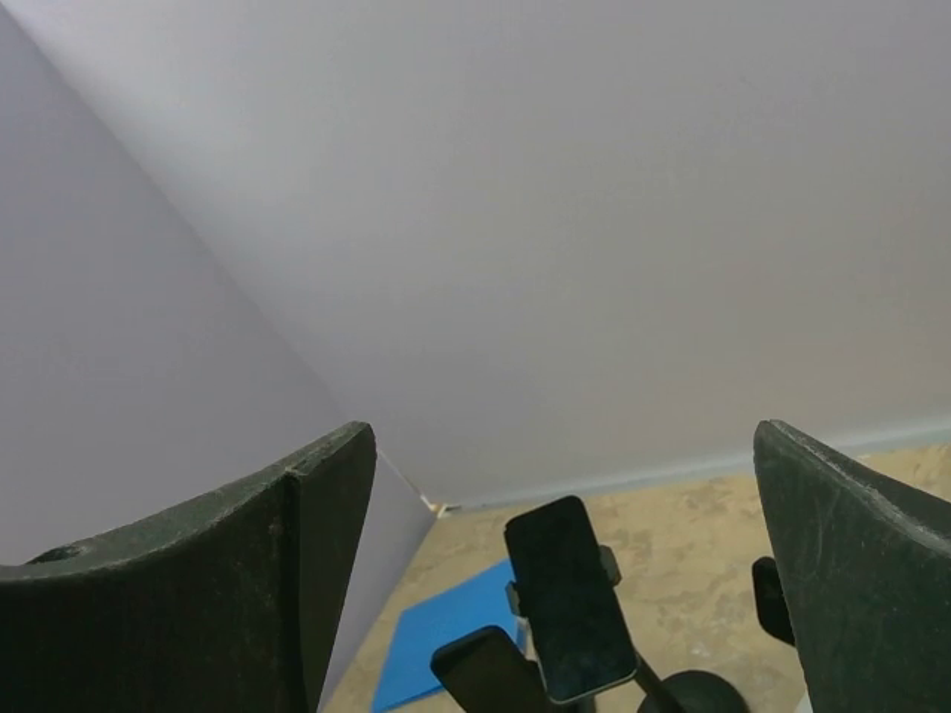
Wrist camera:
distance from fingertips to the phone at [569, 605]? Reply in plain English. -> The phone at [569, 605] is located 14.6 inches from the end effector's fingertips.
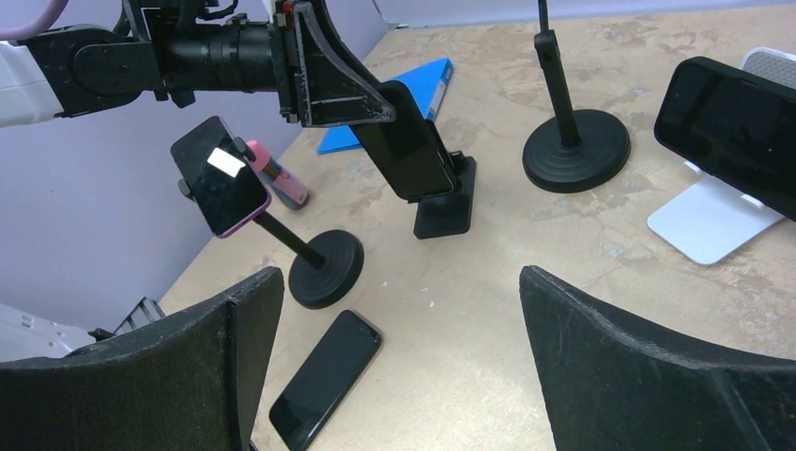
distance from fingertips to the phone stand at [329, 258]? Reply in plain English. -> The phone stand at [329, 258] is located 15.3 inches from the end effector's fingertips.
